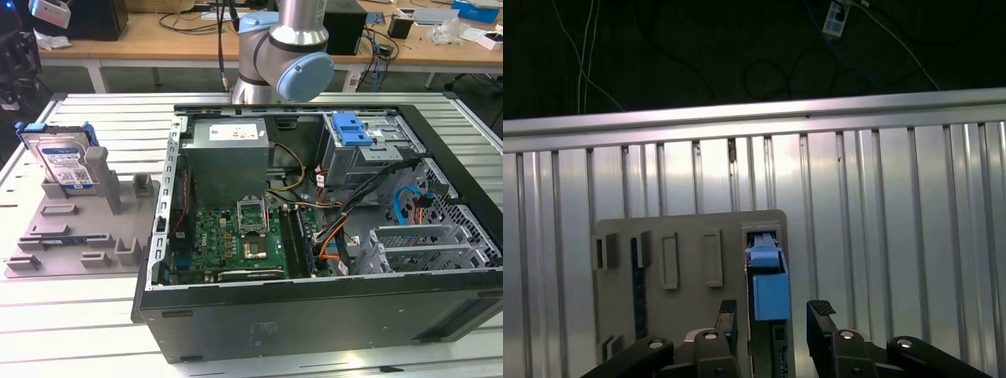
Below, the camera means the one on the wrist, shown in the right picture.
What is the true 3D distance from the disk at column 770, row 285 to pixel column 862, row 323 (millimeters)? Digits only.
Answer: 210
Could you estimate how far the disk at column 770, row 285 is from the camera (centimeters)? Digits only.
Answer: 18.3
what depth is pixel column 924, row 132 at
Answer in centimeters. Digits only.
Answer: 34.6
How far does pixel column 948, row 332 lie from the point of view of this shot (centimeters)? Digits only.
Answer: 33.8
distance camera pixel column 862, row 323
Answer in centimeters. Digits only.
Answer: 33.9
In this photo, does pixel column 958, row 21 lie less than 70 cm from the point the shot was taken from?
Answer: no
